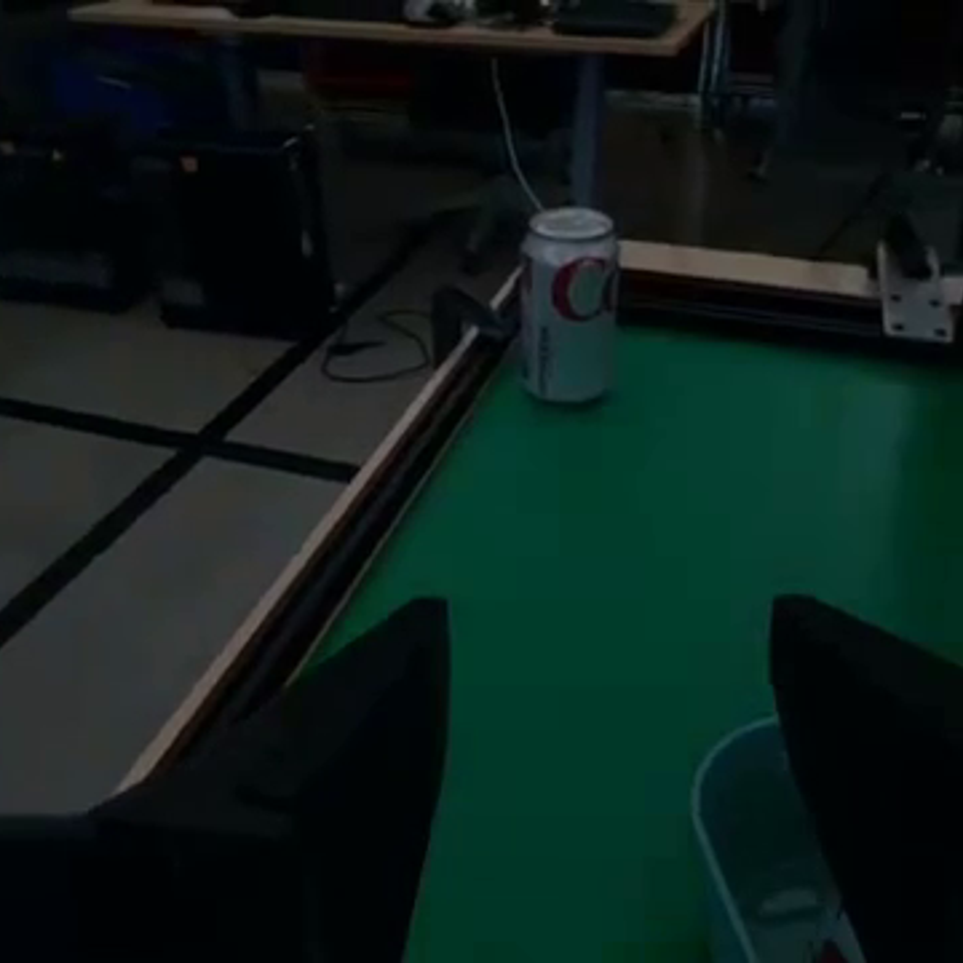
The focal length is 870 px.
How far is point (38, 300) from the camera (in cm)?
270.4
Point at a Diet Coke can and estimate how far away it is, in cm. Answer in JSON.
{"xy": [565, 282], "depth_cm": 54.2}
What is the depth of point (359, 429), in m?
2.09
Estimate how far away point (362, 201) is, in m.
3.36
